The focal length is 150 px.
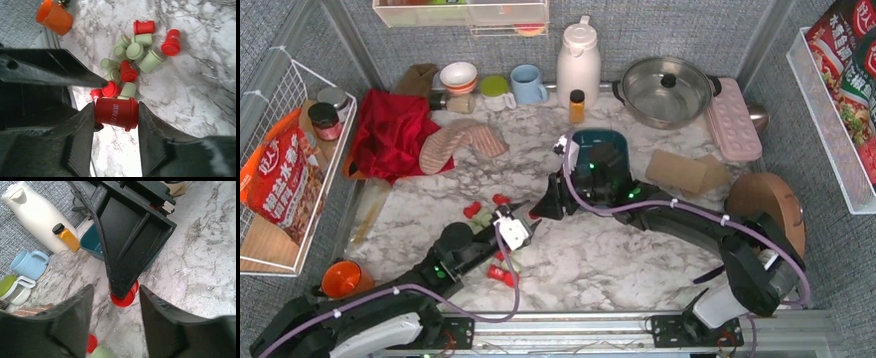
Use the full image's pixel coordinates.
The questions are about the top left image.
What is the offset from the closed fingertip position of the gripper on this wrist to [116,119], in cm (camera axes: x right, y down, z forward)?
(0.3, 1.0, -1.3)

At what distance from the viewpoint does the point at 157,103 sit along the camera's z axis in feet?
0.932

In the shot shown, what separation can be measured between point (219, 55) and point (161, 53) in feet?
0.334

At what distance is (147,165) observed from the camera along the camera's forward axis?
0.314ft

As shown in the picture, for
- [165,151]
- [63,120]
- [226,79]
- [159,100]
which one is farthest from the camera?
[159,100]

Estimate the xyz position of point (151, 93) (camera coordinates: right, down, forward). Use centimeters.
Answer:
(6.6, 0.9, 29.5)

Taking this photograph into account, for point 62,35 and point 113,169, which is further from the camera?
point 62,35

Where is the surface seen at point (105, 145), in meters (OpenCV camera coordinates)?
(-0.030, 0.127, 0.325)

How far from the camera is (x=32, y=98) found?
0.163 m

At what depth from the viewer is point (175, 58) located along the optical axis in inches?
11.16

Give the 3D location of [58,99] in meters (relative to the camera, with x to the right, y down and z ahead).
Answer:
(-0.079, 0.014, 0.190)

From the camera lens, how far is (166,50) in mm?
275

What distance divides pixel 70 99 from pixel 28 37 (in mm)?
406

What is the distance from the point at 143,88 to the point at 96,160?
195mm

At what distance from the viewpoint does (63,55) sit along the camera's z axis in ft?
0.543

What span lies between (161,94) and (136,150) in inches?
4.77

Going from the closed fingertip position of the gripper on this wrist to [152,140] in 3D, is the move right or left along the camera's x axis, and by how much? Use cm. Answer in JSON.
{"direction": "right", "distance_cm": 2.5}

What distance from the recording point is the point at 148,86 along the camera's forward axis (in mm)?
302

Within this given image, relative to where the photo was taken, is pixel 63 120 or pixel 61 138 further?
pixel 63 120

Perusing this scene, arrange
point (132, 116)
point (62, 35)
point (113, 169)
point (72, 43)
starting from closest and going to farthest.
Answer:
point (132, 116)
point (113, 169)
point (72, 43)
point (62, 35)

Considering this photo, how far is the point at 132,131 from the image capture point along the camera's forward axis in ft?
0.978

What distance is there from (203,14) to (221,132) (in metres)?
0.214

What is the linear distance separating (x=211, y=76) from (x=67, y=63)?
0.760 feet

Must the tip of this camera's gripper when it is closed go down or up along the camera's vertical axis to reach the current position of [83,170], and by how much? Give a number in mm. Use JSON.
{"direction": "down", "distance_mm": 34}

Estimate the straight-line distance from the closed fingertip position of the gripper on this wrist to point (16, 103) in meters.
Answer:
0.103

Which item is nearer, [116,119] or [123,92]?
[116,119]

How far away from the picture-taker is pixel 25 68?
12.0cm
